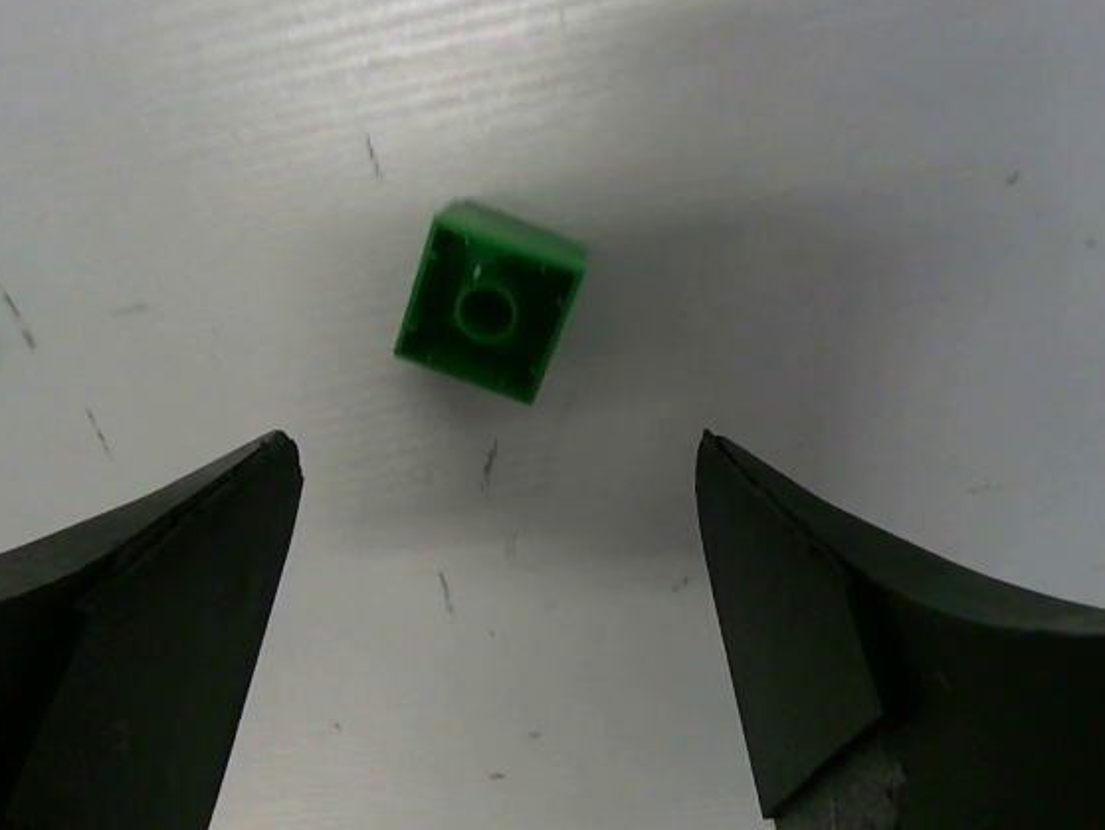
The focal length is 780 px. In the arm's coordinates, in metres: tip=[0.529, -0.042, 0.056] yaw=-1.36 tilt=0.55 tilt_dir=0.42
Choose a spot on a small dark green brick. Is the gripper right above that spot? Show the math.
Small dark green brick: at (490, 302)
Going straight down, the gripper lands at: (510, 415)
Gap right in the image: about -0.005 m
Gap up in the image: about 0.024 m
Image right, in the arm's axes = (cos(yaw), sin(yaw)) = (cos(-1.36), sin(-1.36)) = (0.209, -0.978)
Image up, in the arm's axes = (-sin(yaw), cos(yaw)) = (0.978, 0.209)
Move = gap right * image right + gap up * image up = -0.005 * (0.209, -0.978) + 0.024 * (0.978, 0.209) = (0.022, 0.010) m
Goal = tip + move = (0.529, -0.042) + (0.022, 0.010) = (0.551, -0.032) m
Length of the move = sqrt(0.022^2 + 0.010^2) = 0.024 m
Lined up (within 0.02 m)? 0.024 >= 0.02, so no
